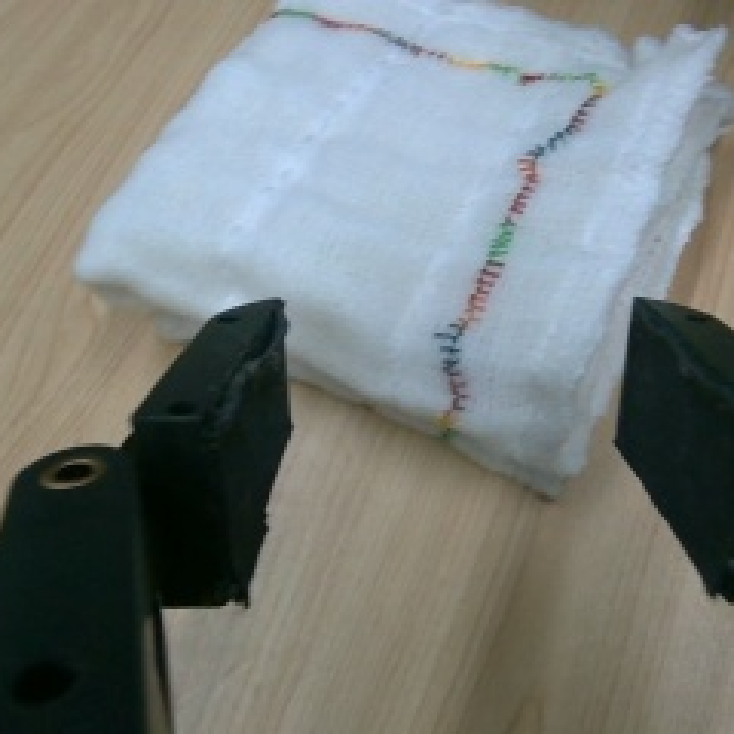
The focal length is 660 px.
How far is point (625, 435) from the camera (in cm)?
10.6
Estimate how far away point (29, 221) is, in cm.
22.3
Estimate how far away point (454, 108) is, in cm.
17.7
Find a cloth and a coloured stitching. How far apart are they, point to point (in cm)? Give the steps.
Cloth: at (423, 172), depth ≈ 16.6 cm
Coloured stitching: at (451, 334), depth ≈ 14.7 cm
Gap in the image plane ≈ 4.2 cm
Depth gap = 16.6 − 14.7 = 1.9 cm
Straight-line distance = √(gap in the image plane² + depth gap²) = √(4.2² + 1.9²) = 4.6 cm
